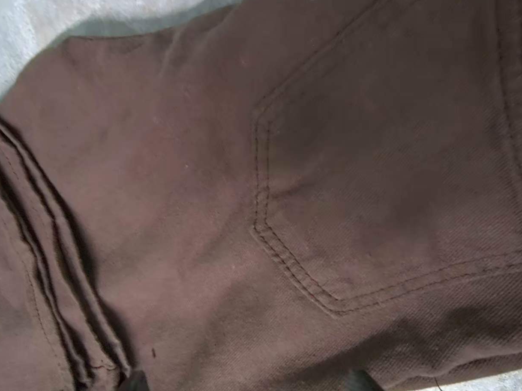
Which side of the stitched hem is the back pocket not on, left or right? Left
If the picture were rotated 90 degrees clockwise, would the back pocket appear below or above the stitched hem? Below
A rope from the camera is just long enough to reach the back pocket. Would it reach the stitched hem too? No
